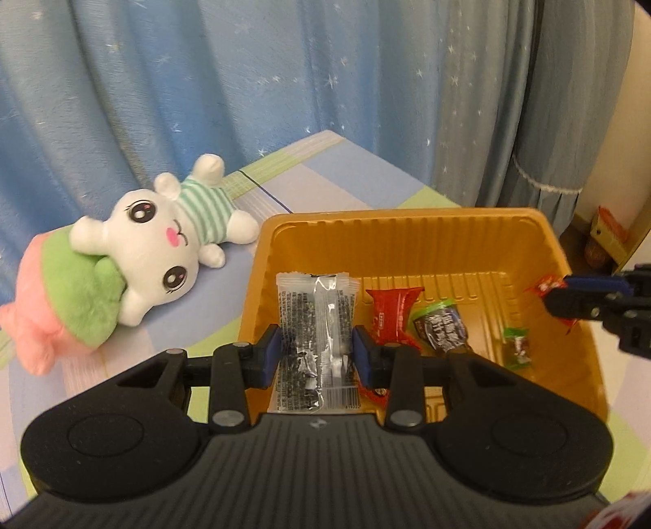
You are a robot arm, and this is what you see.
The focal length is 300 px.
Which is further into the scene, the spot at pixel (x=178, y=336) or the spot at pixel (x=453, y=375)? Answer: the spot at pixel (x=178, y=336)
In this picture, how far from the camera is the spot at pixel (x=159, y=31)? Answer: 0.326 meters
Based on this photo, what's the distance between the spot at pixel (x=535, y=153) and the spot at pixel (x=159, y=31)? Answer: 1.209 meters
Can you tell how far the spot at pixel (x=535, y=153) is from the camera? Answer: 0.882 meters
